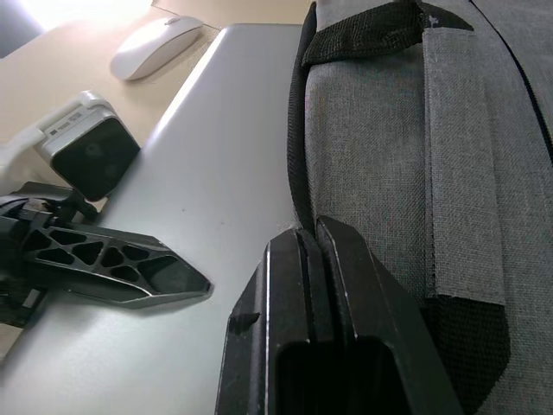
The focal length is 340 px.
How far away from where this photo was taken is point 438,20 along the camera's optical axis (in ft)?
0.428

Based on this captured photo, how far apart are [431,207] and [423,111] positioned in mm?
44

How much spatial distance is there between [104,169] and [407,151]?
0.141 metres

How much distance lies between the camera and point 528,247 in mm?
93

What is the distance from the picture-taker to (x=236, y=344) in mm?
60

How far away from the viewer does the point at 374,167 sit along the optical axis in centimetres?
10.9

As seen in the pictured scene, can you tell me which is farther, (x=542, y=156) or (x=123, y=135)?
(x=123, y=135)

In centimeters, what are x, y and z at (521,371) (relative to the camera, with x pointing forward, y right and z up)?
(8.0, 5.9, -4.0)

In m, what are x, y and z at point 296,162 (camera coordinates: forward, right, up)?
(0.110, 0.007, 0.014)

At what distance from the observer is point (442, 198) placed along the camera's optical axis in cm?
9.2

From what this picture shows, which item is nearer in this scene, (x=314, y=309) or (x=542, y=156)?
(x=314, y=309)

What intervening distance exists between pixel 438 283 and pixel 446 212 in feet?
0.067

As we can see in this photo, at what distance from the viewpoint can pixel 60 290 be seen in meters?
0.140

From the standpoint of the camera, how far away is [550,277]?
89 millimetres

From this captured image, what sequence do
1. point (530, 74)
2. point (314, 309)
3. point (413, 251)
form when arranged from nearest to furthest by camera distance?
point (314, 309) < point (413, 251) < point (530, 74)

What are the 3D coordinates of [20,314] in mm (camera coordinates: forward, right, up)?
(125, -96, -41)

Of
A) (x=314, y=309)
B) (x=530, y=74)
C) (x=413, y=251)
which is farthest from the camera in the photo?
(x=530, y=74)

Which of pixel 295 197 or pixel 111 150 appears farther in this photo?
pixel 111 150

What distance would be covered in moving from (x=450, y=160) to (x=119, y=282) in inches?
4.56

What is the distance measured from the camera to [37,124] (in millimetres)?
159

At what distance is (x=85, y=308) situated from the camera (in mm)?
131

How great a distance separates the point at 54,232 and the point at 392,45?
0.497 feet

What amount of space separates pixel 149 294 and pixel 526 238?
120mm
